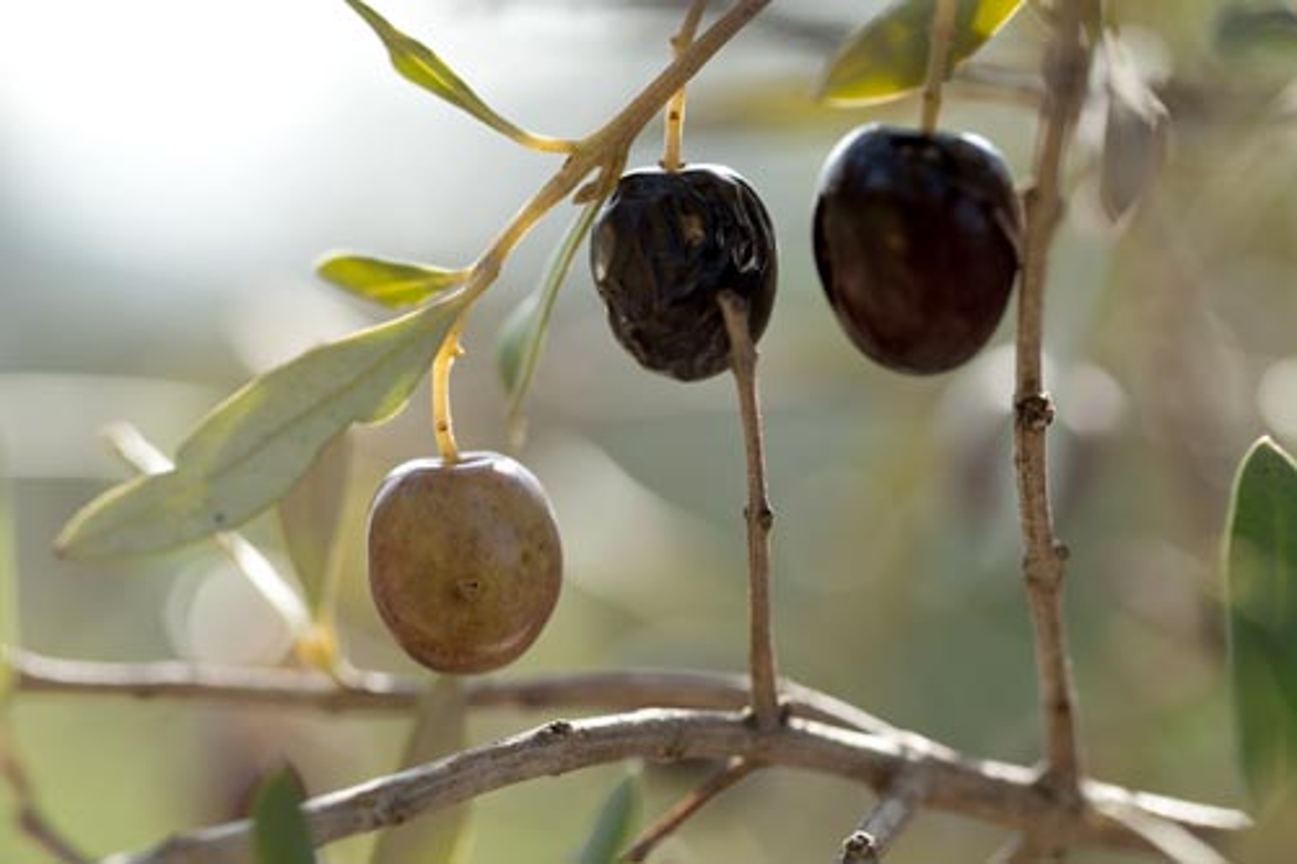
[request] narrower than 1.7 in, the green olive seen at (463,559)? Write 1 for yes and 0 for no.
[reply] 1
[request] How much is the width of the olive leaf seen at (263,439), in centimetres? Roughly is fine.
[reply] Roughly 1 cm.
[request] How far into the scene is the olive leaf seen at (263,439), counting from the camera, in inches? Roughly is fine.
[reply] Roughly 12 in.
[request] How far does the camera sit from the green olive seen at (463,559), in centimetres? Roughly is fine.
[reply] Roughly 31 cm.
